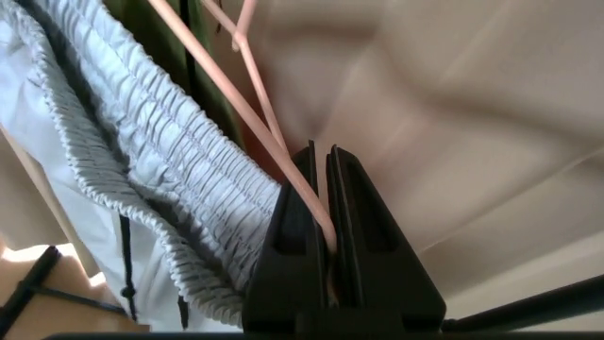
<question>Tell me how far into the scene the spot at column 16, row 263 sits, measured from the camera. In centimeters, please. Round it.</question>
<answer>It's about 87 cm away.</answer>
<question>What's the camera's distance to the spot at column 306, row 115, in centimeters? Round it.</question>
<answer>It's 38 cm away.</answer>
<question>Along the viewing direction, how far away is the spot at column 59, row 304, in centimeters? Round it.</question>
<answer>I'd say 85 cm.</answer>
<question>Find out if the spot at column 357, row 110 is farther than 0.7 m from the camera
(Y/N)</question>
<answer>N</answer>
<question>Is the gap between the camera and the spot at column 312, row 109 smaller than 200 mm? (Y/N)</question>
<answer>N</answer>
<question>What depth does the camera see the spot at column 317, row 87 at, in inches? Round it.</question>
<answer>Around 13 in.</answer>
